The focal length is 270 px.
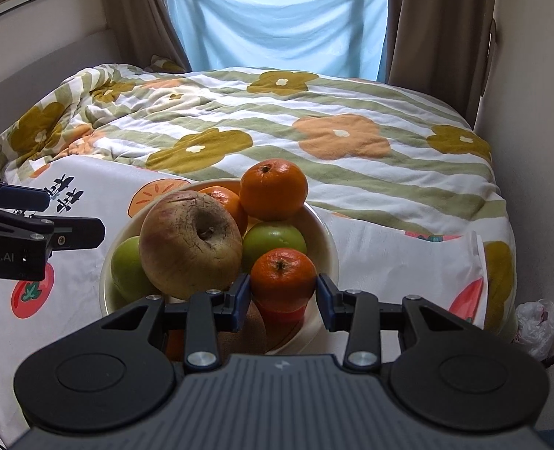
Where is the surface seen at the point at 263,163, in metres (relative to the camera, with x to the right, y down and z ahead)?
(-0.011, -0.051, 0.224)

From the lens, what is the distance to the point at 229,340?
144mm

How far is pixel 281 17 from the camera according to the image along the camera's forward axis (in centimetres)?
115.8

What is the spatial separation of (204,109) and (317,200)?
0.643m

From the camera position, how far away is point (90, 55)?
43.63 inches

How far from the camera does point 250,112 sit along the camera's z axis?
85.6 cm

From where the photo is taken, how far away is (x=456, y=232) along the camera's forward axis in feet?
1.545

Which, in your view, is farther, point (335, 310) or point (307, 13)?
point (307, 13)

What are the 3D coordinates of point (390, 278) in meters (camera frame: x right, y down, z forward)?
(0.101, 0.048, 0.228)

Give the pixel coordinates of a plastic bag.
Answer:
(538,323)

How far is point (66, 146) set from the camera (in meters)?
0.839

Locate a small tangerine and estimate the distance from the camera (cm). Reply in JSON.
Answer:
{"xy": [283, 275], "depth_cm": 12.8}

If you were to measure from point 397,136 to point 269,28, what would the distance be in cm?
104.1

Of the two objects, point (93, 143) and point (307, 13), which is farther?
point (307, 13)

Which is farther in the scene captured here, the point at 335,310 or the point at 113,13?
the point at 113,13

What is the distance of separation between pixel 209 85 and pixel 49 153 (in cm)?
76.2

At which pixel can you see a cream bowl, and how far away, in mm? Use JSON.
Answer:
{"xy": [327, 242], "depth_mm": 216}

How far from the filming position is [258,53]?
134.6 centimetres

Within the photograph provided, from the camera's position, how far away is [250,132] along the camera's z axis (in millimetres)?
757

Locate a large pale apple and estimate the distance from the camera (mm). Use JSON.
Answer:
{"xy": [191, 246], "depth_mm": 152}

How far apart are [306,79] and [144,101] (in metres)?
0.700
